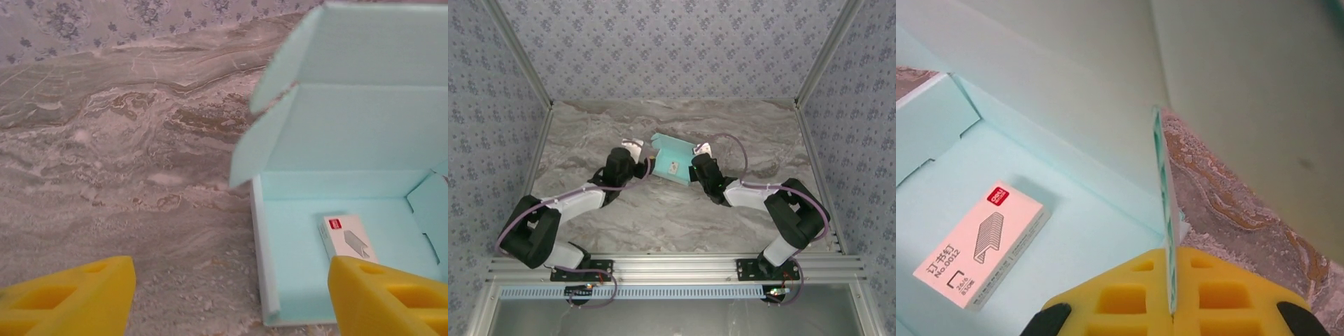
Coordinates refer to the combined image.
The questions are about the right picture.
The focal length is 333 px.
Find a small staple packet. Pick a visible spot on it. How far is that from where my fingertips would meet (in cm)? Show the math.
Where the fingertips would meet: pixel (1172, 266), depth ≈ 9.3 cm
Small staple packet: pixel (981, 243), depth ≈ 15.6 cm
Forward = object depth - fingertip depth = 15.6 - 9.3 = 6.3 cm
Right of the fingertips ≈ -9.0 cm
Down from the fingertips ≈ 1.4 cm
Straight-line distance = √(forward² + right² + down²) = √(6.3² + (-9.0)² + 1.4²) = 11.1 cm
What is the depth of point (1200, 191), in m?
0.20
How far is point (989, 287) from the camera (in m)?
0.16
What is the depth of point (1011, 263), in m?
0.17
